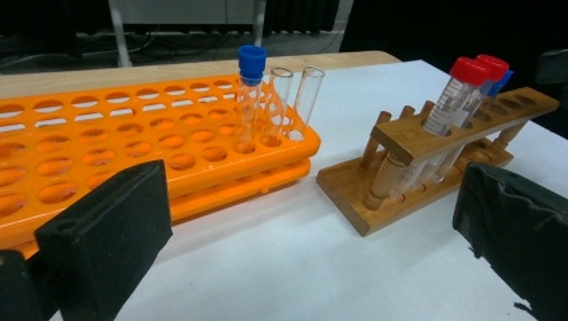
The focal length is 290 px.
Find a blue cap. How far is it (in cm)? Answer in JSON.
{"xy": [251, 52], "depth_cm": 16.9}
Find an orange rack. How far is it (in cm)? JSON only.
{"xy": [78, 135], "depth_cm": 19.3}
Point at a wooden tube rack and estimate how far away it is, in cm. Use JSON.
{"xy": [346, 179], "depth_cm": 25.5}
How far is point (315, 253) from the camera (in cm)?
21.2
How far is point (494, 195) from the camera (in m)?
0.07
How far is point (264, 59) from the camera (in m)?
0.17
